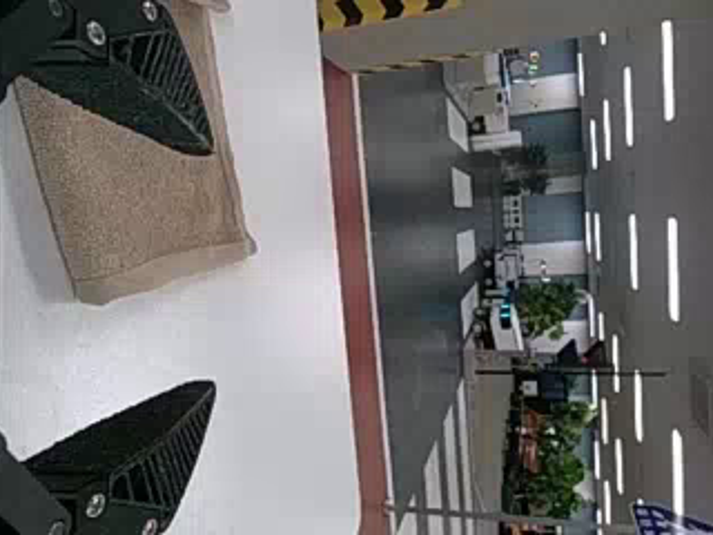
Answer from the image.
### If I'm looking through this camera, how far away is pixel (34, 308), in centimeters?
25.2

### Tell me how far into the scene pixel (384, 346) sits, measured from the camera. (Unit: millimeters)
3563

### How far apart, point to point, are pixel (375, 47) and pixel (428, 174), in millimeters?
2724

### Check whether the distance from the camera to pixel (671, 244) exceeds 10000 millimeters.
no

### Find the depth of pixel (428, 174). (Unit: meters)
5.158

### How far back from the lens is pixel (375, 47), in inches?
99.4

